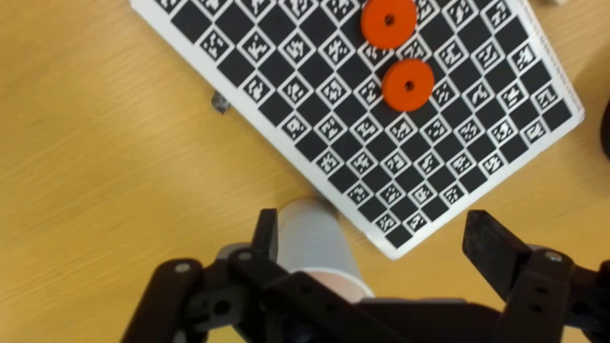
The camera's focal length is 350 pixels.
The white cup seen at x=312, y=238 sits 25.0 centimetres from the camera.
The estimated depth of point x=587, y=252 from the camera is 36.0 centimetres.
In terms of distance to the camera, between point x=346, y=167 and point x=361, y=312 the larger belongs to point x=346, y=167.
